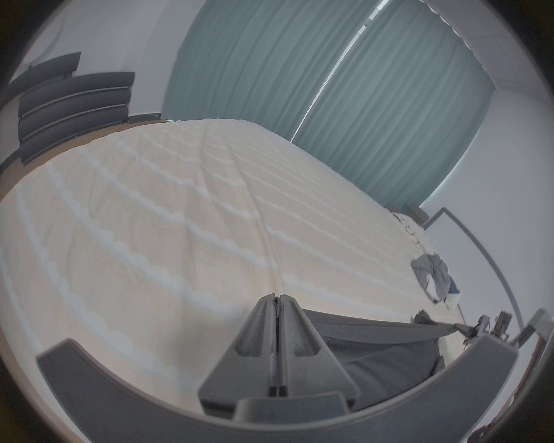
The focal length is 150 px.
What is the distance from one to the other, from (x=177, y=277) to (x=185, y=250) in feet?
0.115

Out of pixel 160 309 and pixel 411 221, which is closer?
pixel 160 309

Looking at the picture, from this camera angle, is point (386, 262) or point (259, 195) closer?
point (259, 195)

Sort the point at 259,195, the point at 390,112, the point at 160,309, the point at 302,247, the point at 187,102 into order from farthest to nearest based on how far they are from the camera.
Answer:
the point at 187,102, the point at 390,112, the point at 259,195, the point at 302,247, the point at 160,309

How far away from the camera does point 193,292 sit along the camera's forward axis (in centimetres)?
13.1

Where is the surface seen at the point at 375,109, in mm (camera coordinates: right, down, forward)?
(964, -1098, 1066)

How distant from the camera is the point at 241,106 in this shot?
1.317 meters

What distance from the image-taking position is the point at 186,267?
0.472 feet

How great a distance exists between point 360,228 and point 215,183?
1.529 ft

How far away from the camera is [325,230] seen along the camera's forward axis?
0.345 m

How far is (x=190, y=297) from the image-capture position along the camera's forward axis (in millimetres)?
125

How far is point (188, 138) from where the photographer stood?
349mm

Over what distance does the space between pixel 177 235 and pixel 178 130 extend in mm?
383

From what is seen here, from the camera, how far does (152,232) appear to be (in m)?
0.149

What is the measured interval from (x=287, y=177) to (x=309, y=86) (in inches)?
52.92

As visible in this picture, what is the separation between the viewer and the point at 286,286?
0.191 meters

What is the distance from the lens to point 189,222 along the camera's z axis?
0.605 ft

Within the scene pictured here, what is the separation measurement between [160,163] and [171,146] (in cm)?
8.9

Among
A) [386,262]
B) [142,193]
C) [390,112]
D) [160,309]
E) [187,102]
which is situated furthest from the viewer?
[187,102]

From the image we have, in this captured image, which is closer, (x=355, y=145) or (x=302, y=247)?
(x=302, y=247)

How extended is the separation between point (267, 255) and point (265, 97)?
1654 millimetres

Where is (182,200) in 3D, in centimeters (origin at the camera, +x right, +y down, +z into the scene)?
(-14.3, -3.2, 20.3)

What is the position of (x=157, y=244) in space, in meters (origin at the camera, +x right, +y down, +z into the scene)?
(-0.137, 0.026, 0.144)
